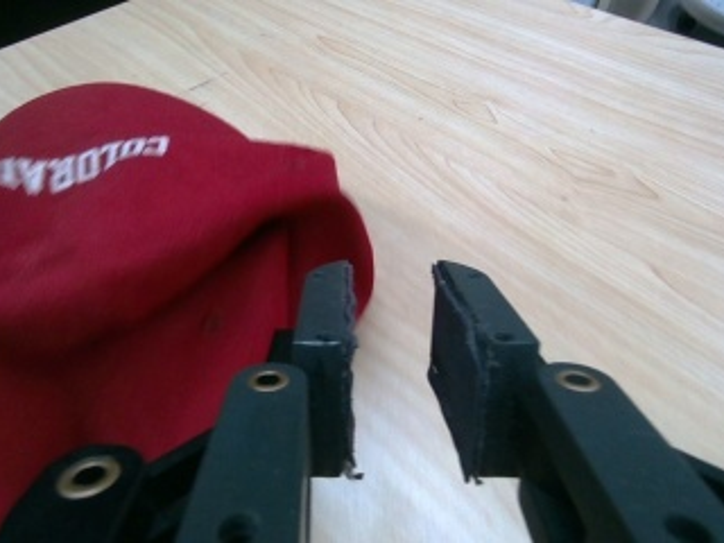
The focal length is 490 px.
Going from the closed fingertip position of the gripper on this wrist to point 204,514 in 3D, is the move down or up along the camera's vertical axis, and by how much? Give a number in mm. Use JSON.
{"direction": "down", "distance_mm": 18}

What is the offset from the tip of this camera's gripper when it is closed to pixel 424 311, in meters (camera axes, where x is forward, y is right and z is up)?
(0.100, 0.021, -0.011)

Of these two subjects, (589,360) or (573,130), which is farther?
(573,130)

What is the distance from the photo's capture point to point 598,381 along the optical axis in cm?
7.1

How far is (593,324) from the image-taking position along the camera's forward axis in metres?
0.210

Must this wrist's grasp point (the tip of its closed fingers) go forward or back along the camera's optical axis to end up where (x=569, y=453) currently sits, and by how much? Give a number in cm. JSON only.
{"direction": "back", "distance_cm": 5.2}

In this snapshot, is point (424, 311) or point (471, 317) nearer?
point (471, 317)

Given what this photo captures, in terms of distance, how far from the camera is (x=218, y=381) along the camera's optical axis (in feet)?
0.551

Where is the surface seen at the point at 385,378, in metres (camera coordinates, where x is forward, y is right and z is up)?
(0.193, 0.009, -0.042)

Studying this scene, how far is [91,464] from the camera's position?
0.194 ft

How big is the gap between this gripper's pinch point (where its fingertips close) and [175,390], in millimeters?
92

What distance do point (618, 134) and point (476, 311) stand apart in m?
0.261

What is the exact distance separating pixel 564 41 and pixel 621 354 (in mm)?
262

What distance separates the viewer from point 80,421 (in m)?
0.148

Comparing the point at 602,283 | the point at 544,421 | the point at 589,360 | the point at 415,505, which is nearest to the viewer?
the point at 544,421

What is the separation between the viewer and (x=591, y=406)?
0.216ft

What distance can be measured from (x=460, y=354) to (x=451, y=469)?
0.334ft

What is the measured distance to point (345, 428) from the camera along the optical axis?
0.255 ft

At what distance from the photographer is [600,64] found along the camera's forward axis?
34.3cm

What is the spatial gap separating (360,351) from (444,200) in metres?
0.099

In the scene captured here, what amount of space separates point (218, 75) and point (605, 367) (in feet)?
0.945

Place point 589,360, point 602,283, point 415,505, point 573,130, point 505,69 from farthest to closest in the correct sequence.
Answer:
point 505,69, point 573,130, point 602,283, point 589,360, point 415,505

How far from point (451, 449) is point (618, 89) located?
272mm

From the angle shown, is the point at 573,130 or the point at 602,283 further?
the point at 573,130

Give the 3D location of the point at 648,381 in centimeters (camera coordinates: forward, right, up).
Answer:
(19.4, 11.2, -4.3)

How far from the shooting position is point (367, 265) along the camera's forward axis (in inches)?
7.68

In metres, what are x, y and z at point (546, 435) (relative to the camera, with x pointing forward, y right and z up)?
(0.067, 0.025, -0.022)
